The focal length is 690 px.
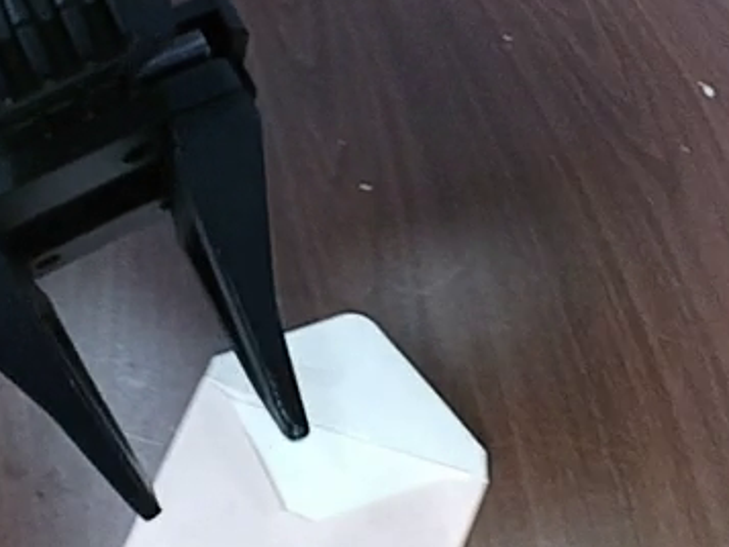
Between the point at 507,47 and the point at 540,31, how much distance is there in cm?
2.9

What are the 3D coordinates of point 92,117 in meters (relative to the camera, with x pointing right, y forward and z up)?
(-0.057, 0.136, 0.033)

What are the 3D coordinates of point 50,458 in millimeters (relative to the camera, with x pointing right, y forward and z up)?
(-181, 364, -108)

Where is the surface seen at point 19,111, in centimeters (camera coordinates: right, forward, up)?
(-7.0, 12.7, 3.3)

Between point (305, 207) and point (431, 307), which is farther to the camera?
point (305, 207)

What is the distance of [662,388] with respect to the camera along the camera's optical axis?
0.333 metres

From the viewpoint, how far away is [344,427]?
0.347 m

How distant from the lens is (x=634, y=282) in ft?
1.184

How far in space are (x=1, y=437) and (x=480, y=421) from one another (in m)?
0.282

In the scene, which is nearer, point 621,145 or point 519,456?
point 519,456

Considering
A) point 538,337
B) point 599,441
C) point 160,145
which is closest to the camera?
point 160,145

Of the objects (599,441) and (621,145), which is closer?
(599,441)

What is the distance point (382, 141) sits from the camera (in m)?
0.427

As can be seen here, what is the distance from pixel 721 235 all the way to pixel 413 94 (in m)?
0.212

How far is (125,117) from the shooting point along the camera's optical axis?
0.457ft

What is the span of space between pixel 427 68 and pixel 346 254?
0.484ft

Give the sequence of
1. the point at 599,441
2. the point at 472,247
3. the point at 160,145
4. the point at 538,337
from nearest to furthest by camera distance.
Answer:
the point at 160,145 → the point at 599,441 → the point at 538,337 → the point at 472,247

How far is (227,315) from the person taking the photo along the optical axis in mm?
155

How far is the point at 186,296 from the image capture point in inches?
15.68

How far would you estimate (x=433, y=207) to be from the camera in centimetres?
40.0

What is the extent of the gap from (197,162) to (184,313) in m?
0.260

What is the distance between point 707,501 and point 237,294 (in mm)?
272

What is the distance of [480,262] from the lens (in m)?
0.380
